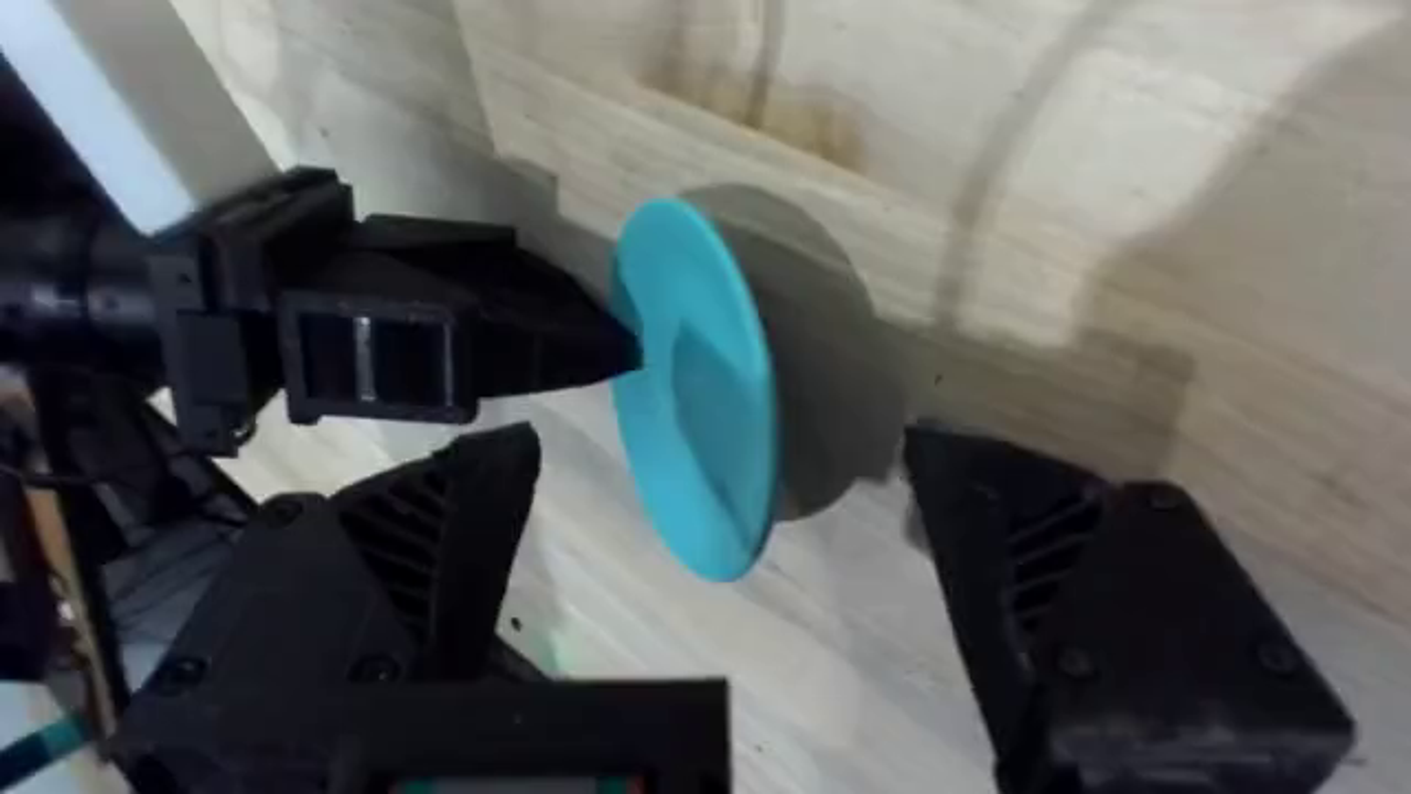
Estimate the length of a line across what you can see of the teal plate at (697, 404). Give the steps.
True size ≈ 11.0 cm
Edge pixels: (660, 202), (729, 579)
Apparent size = sqrt((729 - 660)^2 + (579 - 202)^2) = 383 px
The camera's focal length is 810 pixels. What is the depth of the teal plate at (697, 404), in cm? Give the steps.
Depth = focal length * true size / apparent size = 810 * 11.0 / 383 = 23.3 cm
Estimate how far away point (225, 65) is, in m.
0.390
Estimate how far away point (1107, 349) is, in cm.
19.5
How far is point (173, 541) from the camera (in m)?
2.375
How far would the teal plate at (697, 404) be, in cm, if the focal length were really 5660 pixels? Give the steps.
Depth = focal length * true size / apparent size = 5660 * 11.0 / 383 = 162.6 cm
